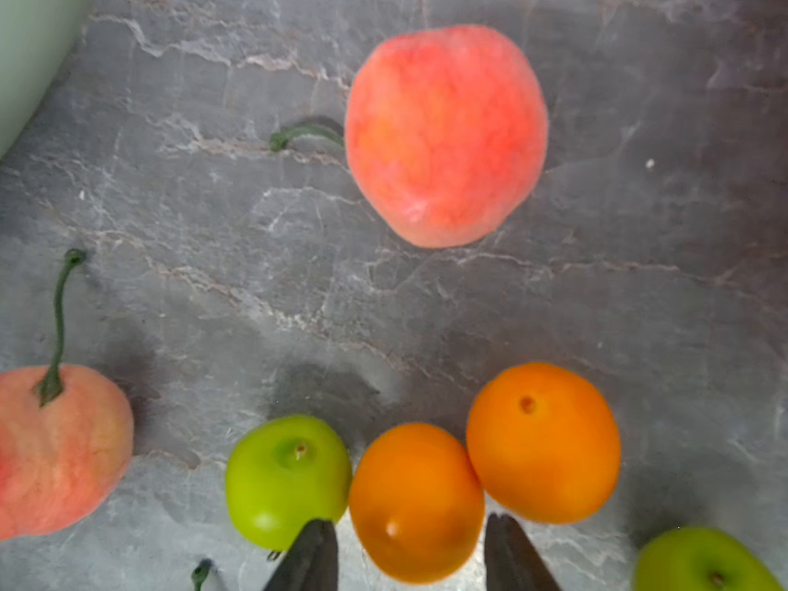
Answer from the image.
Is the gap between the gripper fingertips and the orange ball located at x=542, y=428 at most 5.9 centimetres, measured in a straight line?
yep
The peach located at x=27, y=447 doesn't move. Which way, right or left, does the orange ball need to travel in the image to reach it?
left
